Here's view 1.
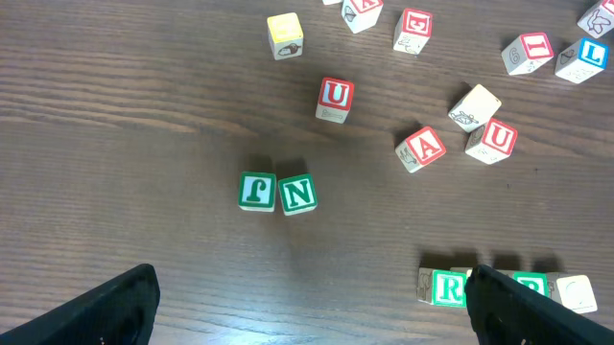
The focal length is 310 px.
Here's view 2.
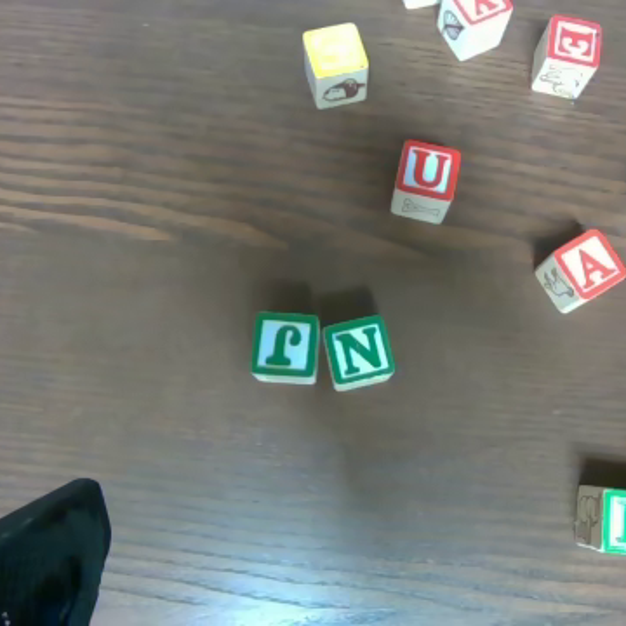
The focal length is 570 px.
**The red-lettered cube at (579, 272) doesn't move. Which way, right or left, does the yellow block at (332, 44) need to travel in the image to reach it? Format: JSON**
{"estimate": "right"}

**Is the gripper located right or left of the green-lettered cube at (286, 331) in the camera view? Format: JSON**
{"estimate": "right"}

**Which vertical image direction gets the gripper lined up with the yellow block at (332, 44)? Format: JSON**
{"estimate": "up"}

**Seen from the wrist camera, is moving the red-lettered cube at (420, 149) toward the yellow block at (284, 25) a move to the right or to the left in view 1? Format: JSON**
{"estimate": "left"}

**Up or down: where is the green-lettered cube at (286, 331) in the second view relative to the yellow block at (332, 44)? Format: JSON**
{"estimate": "down"}

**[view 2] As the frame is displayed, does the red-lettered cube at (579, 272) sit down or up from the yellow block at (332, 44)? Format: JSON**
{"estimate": "down"}

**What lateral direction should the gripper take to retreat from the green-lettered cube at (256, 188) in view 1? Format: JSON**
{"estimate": "right"}

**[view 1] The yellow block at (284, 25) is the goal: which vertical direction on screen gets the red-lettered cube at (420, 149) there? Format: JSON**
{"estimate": "up"}

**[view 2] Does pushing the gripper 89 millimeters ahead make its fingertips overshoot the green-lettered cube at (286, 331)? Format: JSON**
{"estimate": false}

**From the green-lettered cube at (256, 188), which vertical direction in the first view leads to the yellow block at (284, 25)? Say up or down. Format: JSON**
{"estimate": "up"}

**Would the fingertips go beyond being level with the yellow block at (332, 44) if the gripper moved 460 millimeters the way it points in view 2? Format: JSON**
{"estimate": true}

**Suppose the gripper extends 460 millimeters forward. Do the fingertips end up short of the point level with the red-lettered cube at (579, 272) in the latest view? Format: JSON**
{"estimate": false}

